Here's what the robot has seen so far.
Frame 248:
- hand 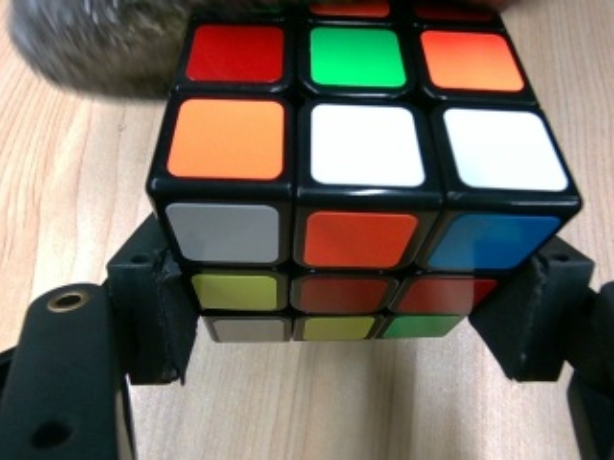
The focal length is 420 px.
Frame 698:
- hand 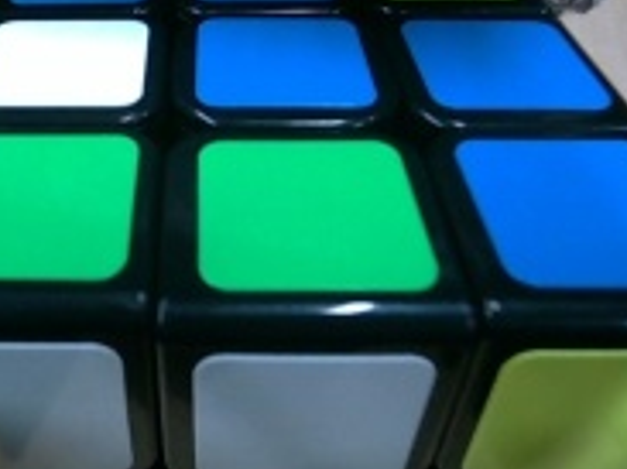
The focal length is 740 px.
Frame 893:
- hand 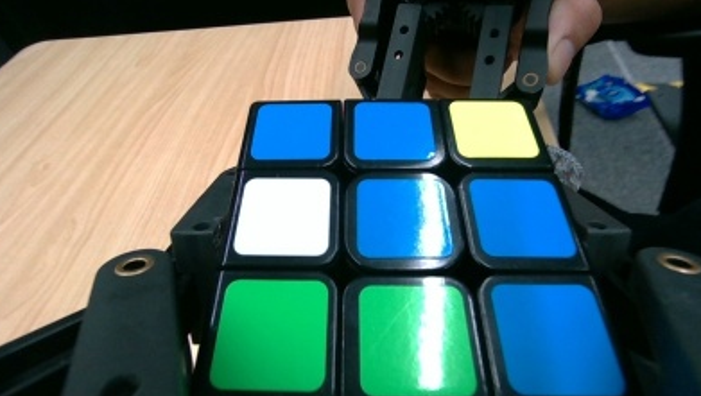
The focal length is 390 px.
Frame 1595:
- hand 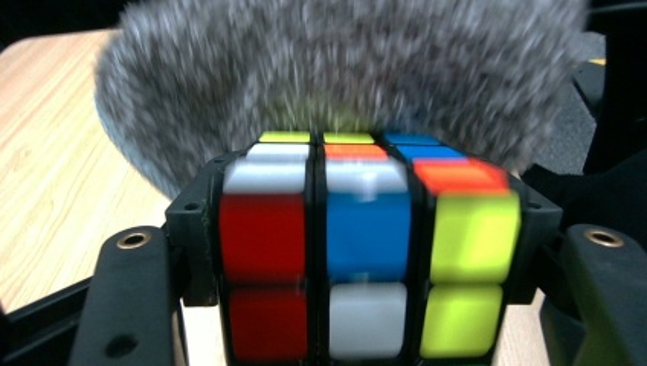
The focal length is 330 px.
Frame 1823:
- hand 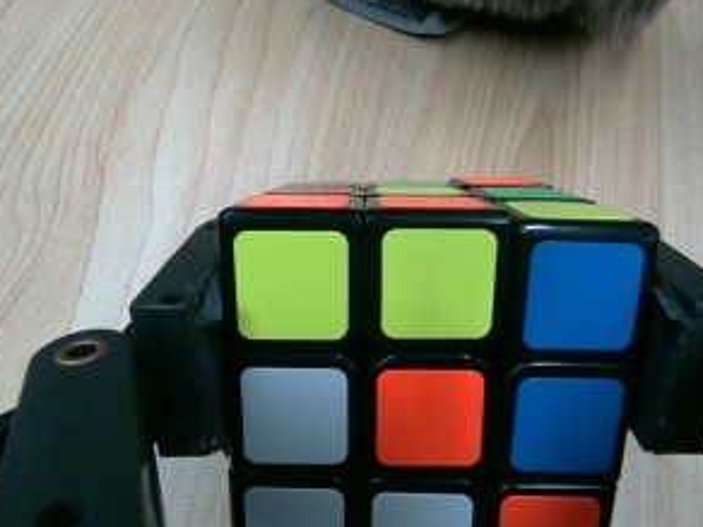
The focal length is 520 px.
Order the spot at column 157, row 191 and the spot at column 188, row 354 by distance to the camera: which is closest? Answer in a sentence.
Comparing the spot at column 157, row 191 with the spot at column 188, row 354, the nearer to the camera is the spot at column 188, row 354.
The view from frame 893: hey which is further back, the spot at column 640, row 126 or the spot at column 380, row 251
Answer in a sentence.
From the camera's viewpoint, the farther of the spot at column 640, row 126 and the spot at column 380, row 251 is the spot at column 640, row 126.
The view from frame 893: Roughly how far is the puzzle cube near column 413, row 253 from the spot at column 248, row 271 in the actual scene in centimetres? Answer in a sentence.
Going straight from the puzzle cube near column 413, row 253 to the spot at column 248, row 271 covers 2.9 cm.
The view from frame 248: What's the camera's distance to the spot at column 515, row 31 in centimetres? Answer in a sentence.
The camera is separated from the spot at column 515, row 31 by 18.9 cm.
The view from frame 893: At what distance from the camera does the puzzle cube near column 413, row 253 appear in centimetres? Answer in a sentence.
The puzzle cube near column 413, row 253 appears at a camera distance of 6.9 cm.
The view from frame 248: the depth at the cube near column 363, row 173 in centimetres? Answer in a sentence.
The cube near column 363, row 173 has a depth from the camera of 6.4 cm.
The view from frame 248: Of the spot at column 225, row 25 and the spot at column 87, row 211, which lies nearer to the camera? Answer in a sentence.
Of the spot at column 225, row 25 and the spot at column 87, row 211, the lower depth value goes to the spot at column 225, row 25.
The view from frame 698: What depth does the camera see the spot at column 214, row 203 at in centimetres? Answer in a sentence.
The z-distance from the camera to the spot at column 214, row 203 is 6.7 cm.
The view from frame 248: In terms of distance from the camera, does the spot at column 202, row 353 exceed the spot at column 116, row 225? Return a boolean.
False
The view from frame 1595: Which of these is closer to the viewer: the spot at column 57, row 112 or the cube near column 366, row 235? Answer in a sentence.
Between the cube near column 366, row 235 and the spot at column 57, row 112, the nearer to the camera turns out to be the cube near column 366, row 235.
